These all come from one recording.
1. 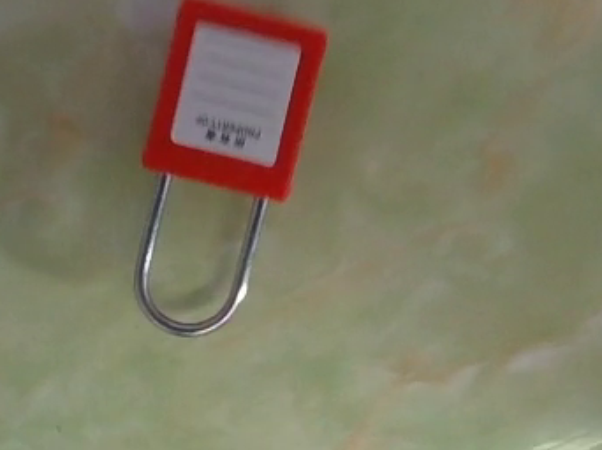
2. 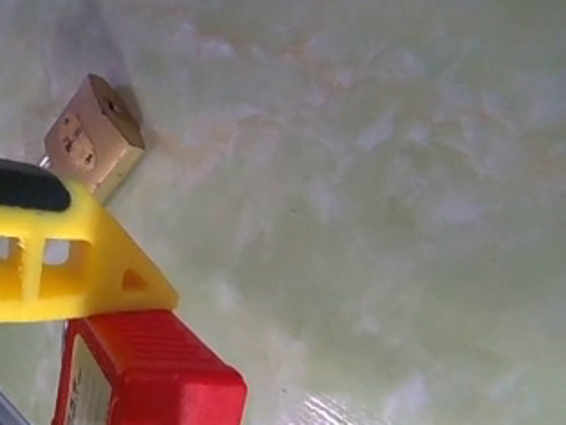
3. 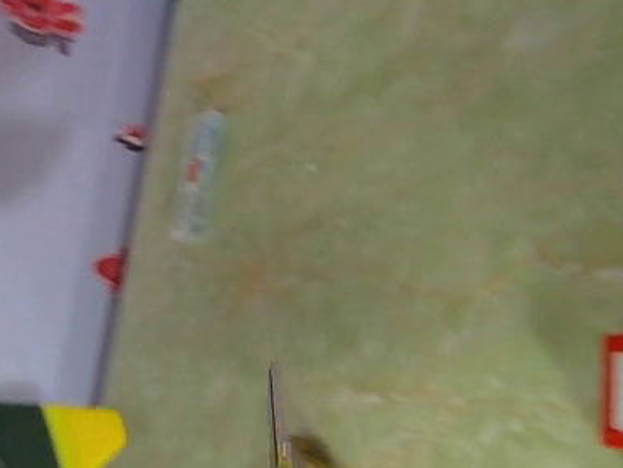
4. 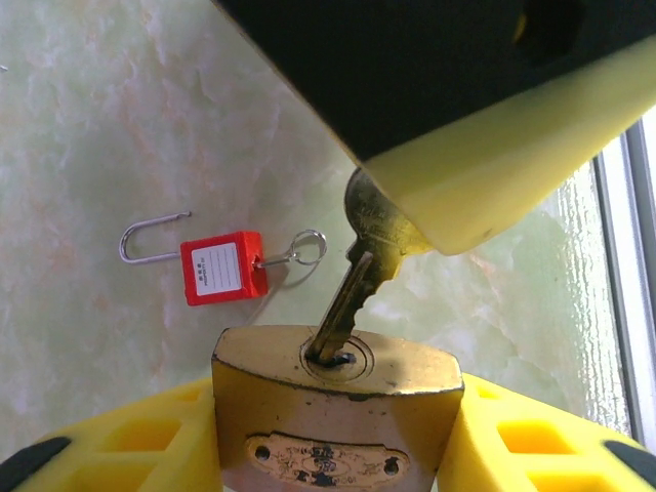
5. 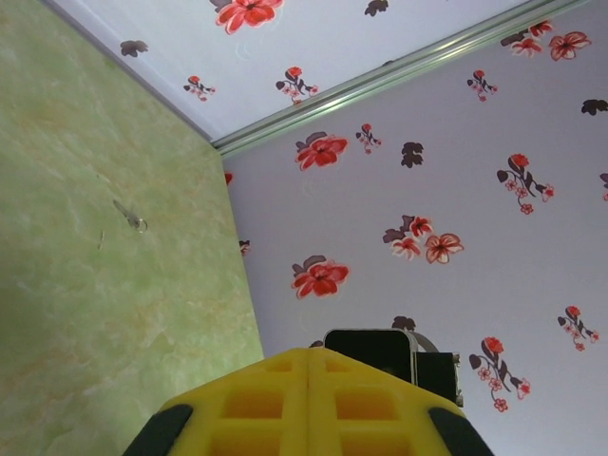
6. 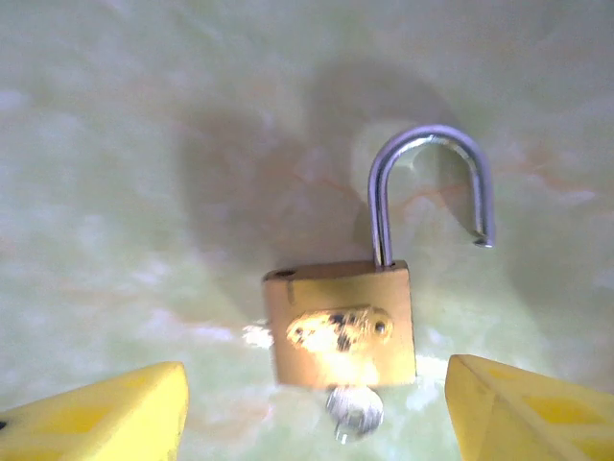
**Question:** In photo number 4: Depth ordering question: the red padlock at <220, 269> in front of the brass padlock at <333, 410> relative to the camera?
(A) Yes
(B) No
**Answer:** B

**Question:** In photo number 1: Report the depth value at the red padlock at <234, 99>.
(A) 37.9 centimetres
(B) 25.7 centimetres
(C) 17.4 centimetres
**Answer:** C

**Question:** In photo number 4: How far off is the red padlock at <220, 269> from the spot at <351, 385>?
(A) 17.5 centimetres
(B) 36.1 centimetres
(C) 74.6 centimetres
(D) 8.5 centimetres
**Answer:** A

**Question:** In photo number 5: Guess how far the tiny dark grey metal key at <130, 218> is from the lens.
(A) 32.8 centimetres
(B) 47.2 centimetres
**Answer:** B

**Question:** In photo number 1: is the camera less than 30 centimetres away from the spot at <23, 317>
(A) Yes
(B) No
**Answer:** A

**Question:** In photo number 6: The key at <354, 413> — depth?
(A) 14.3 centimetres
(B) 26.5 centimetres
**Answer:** A

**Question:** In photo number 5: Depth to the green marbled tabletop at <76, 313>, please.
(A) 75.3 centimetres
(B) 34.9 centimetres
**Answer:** B

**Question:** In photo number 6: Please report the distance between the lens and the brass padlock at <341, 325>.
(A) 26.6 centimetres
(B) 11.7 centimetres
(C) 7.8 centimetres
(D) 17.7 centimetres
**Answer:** B

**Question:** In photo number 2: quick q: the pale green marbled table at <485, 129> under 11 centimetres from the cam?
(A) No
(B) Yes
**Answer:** A

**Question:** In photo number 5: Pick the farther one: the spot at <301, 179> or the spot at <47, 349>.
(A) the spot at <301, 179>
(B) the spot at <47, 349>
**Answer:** A

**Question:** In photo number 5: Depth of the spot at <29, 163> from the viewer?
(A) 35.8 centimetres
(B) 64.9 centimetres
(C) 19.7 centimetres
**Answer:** A

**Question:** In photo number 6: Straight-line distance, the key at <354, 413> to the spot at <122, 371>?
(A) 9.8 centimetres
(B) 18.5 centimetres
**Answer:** A

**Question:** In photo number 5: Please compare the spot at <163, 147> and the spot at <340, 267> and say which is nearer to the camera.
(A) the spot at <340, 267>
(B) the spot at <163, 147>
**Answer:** B

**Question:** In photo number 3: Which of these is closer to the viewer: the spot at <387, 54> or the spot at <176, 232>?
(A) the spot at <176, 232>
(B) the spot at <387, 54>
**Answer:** B

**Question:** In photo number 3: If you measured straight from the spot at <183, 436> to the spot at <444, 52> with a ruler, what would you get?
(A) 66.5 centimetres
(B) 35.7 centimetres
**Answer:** B

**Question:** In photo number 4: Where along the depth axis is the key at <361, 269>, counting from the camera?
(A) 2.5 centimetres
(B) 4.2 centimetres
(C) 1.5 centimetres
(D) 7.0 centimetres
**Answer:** D

